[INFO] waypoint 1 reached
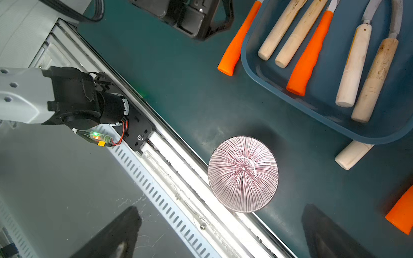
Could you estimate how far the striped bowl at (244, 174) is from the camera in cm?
30.4 cm
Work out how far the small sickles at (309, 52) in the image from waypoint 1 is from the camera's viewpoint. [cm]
27.3 cm
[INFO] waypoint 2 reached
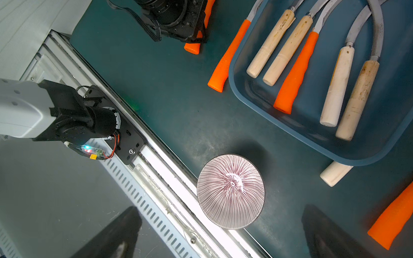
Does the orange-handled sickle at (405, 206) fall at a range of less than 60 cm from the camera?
yes
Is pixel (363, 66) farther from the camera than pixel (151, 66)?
no
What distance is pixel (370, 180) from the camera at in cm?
27.3 cm
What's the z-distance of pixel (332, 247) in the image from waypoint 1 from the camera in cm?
7.3 cm
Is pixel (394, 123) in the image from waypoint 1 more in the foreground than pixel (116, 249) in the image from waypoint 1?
no
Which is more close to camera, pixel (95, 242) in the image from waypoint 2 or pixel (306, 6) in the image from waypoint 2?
pixel (95, 242) in the image from waypoint 2
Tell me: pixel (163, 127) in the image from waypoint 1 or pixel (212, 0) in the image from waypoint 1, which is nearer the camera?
pixel (212, 0) in the image from waypoint 1
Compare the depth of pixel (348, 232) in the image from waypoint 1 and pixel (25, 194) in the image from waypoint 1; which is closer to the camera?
pixel (348, 232) in the image from waypoint 1
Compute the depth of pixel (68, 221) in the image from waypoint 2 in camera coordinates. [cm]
44.5 cm
